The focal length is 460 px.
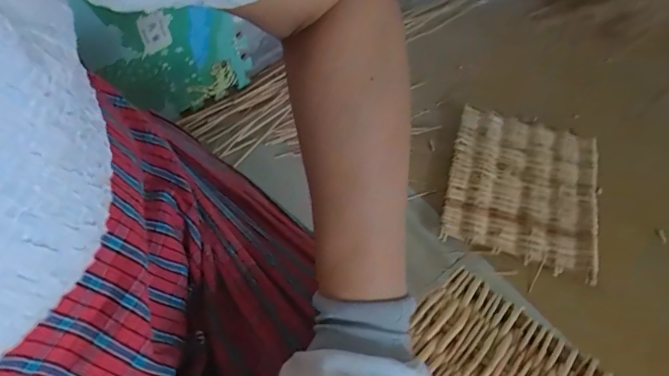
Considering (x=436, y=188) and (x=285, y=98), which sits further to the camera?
(x=285, y=98)

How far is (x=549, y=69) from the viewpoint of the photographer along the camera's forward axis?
1.095m

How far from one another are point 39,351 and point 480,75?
895 millimetres

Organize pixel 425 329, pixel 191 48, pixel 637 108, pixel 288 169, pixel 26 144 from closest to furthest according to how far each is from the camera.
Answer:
pixel 26 144, pixel 425 329, pixel 191 48, pixel 288 169, pixel 637 108

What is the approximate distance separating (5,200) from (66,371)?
14.6 cm

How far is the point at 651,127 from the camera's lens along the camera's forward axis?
1.191 m

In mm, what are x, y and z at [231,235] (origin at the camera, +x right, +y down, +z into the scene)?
(-76, 35, 340)

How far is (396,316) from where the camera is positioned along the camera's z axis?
276mm

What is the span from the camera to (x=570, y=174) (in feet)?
2.884

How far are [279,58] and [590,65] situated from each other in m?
0.749

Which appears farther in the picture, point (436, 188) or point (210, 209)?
point (436, 188)

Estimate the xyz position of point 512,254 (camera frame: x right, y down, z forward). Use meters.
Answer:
(0.308, 0.115, 0.798)

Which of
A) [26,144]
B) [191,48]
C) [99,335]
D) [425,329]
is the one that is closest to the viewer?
[26,144]

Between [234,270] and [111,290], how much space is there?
0.271 ft

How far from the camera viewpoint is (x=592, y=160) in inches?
35.57

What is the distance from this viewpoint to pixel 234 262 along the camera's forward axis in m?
0.330

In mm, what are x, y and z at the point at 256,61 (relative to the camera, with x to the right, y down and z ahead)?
(-171, -277, 1006)

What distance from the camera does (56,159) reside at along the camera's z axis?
0.169m

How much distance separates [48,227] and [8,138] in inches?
1.55

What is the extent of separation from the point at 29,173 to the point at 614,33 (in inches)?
49.49

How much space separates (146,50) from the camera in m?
0.794

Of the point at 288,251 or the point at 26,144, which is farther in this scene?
the point at 288,251

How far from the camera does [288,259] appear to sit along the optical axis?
0.357 metres
